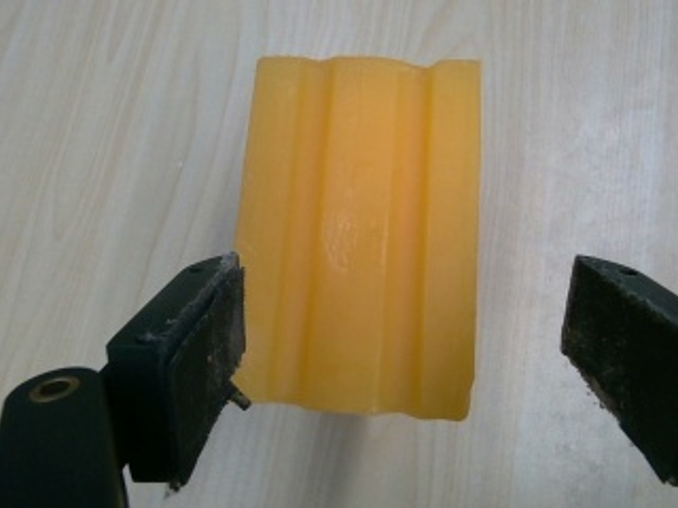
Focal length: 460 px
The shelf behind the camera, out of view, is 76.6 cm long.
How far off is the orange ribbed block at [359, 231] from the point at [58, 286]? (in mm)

175 millimetres

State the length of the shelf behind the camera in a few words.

76.6 cm

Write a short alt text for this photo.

A grooved orange-yellow block on a pale wood-grain surface between two black gripper fingers.

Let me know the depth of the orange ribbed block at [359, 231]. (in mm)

131 millimetres

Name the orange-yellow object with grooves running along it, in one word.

Block

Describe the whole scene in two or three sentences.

An orange-yellow block with lengthwise grooves lies on a pale surface with a wood-grain pattern. Two worn black gripper fingers reach in from the lower left and the right, one on either side of it.

